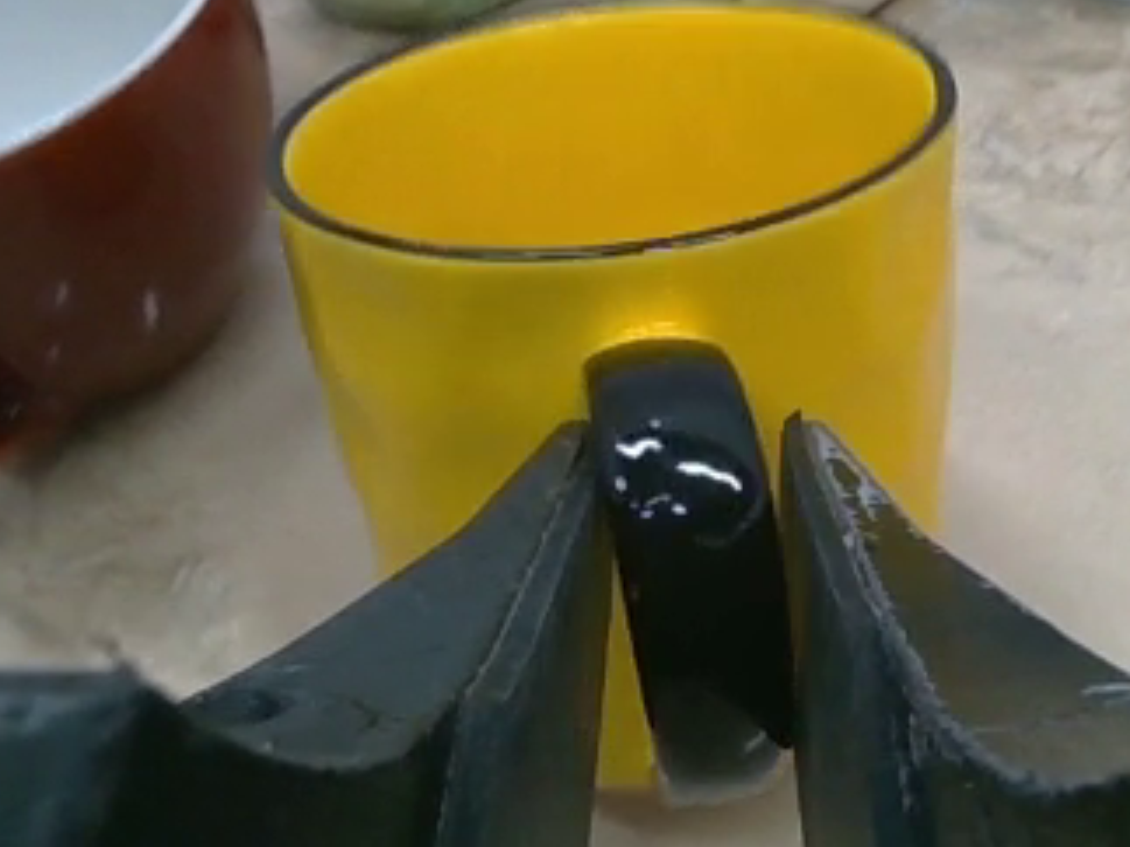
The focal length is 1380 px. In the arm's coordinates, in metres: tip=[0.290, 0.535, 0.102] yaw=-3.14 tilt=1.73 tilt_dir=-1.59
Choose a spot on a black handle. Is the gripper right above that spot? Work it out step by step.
Black handle: at (683, 477)
Going straight down, the gripper lands at: (686, 452)
Gap right in the picture ~ 0.003 m
Gap up in the picture ~ -0.019 m
Picture right, in the arm's axes = (cos(yaw), sin(yaw)) = (cos(-3.14), sin(-3.14)) = (-1.000, -0.002)
Picture up, in the arm's axes = (-sin(yaw), cos(yaw)) = (0.002, -1.000)
Move = gap right * picture right + gap up * picture up = 0.003 * (-1.000, -0.002) + (-0.019) * (0.002, -1.000) = (-0.003, 0.019) m
Goal = tip + move = (0.290, 0.535) + (-0.003, 0.019) = (0.287, 0.554) m
Distance to move = sqrt((-0.003)**2 + 0.019**2) = 0.019 m
Lined up (within 0.02 m)? 0.019 < 0.02, so yes
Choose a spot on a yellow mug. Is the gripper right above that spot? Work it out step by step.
Yellow mug: at (620, 211)
Going straight down, the gripper lands at: (686, 452)
Gap right in the picture ~ -0.014 m
Gap up in the picture ~ 0.072 m
Picture right, in the arm's axes = (cos(yaw), sin(yaw)) = (cos(-3.14), sin(-3.14)) = (-1.000, -0.002)
Picture up, in the arm's axes = (-sin(yaw), cos(yaw)) = (0.002, -1.000)
Move = gap right * picture right + gap up * picture up = -0.014 * (-1.000, -0.002) + 0.072 * (0.002, -1.000) = (0.014, -0.072) m
Goal = tip + move = (0.290, 0.535) + (0.014, -0.072) = (0.304, 0.463) m
Distance to move = sqrt(0.014**2 + (-0.072)**2) = 0.073 m
Lined up (within 0.02 m)? 0.073 >= 0.02, so no
